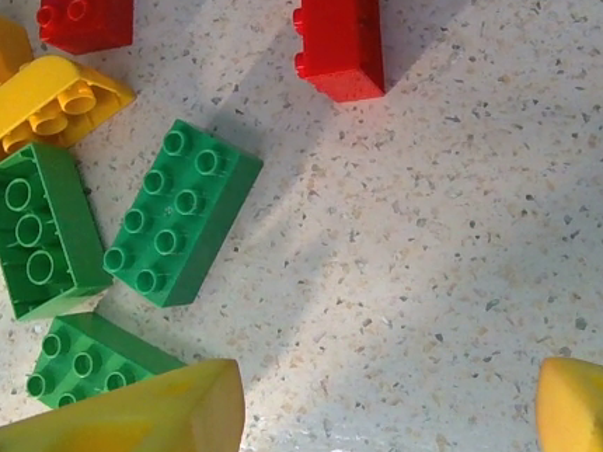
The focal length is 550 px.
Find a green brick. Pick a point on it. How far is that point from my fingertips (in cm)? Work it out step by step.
Where the fingertips would meet: at (388, 388), depth ~ 9.3 cm
Green brick: at (197, 185), depth ~ 19.9 cm
Ahead = object depth - fingertip depth = 19.9 - 9.3 = 10.6 cm
Right of the fingertips ~ -6.8 cm
Down from the fingertips ~ -3.4 cm
Total distance = sqrt(ahead**2 + right**2 + down**2) = sqrt(10.6**2 + (-6.8)**2 + (-3.4)**2) = 13.0 cm
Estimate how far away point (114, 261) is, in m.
0.202
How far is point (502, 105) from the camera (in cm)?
19.2
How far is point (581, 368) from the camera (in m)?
0.083
